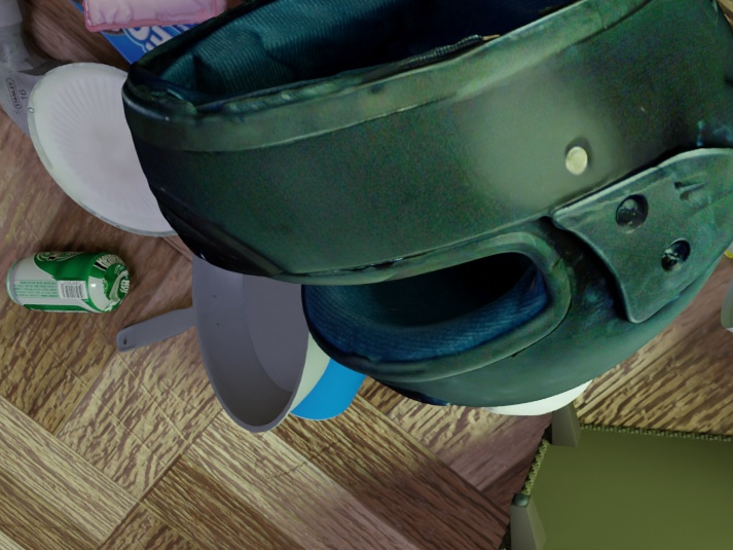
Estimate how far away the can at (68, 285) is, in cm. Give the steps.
Edges: (6, 280), (130, 283)
Physical span: about 10.9 cm
Span in the image = sqrt((130 - 6)^2 + (283 - 280)^2) = 124 px
Focal length: about 940 px
Depth = focal length * physical span / span in the image = 940 * 10.9 / 124 = 82.6 cm
